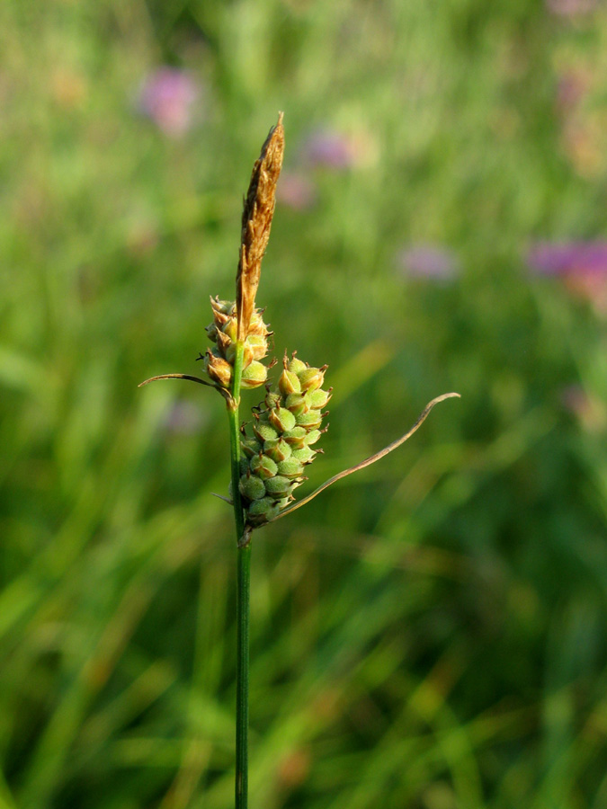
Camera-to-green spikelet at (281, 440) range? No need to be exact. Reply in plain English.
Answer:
Around 10 centimetres.
